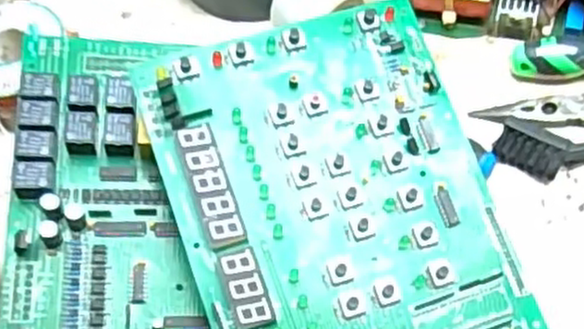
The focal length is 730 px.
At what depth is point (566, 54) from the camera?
422 millimetres

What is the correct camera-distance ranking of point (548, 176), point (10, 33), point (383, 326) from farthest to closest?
1. point (10, 33)
2. point (548, 176)
3. point (383, 326)

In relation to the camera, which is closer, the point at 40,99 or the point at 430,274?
the point at 430,274

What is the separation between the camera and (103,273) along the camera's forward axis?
1.291 feet

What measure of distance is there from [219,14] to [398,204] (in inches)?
7.59

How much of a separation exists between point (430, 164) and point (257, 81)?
4.01 inches

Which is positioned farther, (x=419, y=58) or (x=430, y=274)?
(x=419, y=58)

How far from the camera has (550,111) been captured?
42.1 centimetres

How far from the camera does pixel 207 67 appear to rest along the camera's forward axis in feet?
1.31

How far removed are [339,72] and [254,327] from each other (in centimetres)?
14.5

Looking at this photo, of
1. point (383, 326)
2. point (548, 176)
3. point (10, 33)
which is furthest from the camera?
point (10, 33)

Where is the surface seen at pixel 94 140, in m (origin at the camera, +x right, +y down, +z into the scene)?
(-0.106, -0.012, 0.415)

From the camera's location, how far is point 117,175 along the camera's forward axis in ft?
1.37

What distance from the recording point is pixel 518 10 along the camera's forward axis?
1.444 feet

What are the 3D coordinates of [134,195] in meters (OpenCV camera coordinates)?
(-0.085, 0.018, 0.413)

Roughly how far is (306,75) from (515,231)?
0.14 meters

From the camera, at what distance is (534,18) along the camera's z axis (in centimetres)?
43.7

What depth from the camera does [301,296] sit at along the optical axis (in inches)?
14.15

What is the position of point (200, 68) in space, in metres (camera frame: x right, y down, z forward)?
(-0.047, -0.049, 0.399)

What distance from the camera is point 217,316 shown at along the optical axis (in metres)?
0.36

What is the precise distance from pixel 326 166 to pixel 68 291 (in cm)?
14.8

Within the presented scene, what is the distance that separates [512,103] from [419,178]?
0.308ft

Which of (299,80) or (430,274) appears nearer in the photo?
(430,274)
